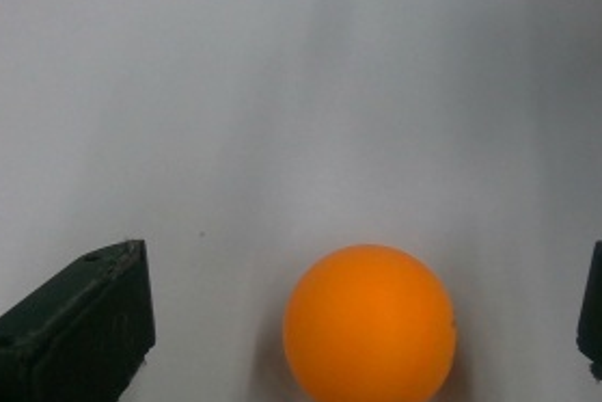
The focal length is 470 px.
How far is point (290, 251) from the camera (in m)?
0.143
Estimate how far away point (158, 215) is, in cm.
15.0
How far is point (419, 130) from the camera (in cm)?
15.8
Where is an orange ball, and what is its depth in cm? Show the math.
Location: (370, 333)
Opposite edges: (283, 332), (454, 332)
Size in pixels = 454 − 283 = 171 px
Real size ≈ 3.7 cm
Distance from the camera = focal length × real size / size in pixels = 470 × 3.7 / 171 = 10.2 cm
